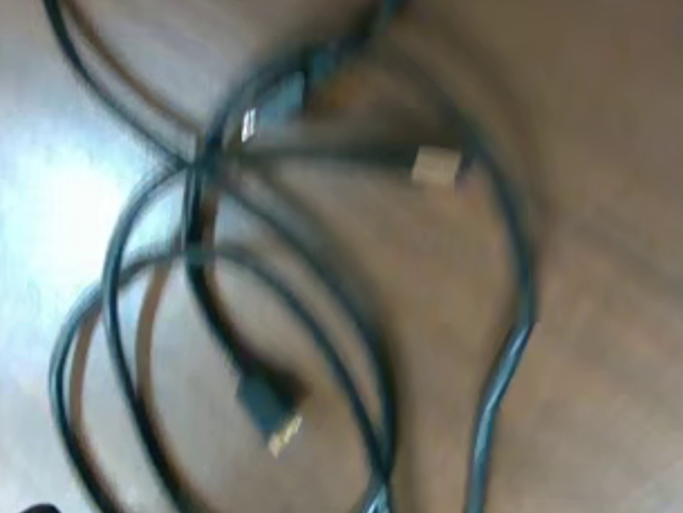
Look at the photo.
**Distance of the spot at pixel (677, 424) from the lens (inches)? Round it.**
7 in

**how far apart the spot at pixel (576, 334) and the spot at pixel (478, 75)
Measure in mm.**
75 mm

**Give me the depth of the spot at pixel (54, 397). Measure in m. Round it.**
0.32 m

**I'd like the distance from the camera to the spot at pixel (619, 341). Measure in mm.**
185 mm

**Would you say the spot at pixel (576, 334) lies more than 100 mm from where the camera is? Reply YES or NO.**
YES

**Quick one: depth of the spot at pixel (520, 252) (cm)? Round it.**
19 cm

